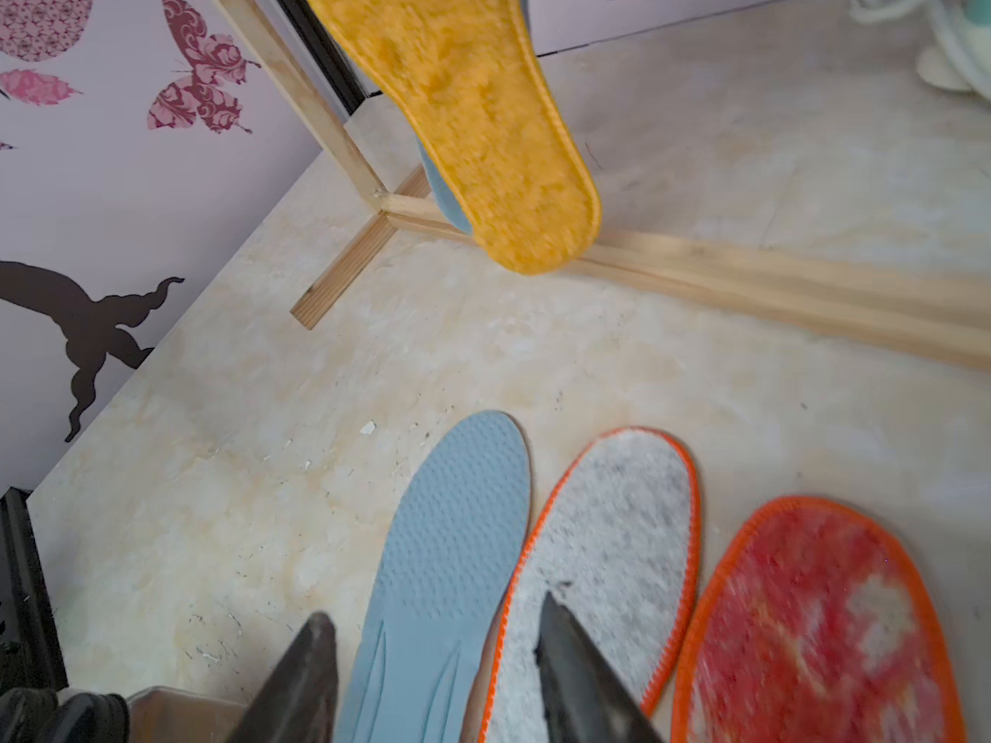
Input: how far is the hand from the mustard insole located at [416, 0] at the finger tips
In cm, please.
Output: 21.6 cm
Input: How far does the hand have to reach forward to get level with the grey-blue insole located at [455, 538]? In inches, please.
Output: 5.3 in
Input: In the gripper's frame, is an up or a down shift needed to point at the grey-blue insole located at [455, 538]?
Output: down
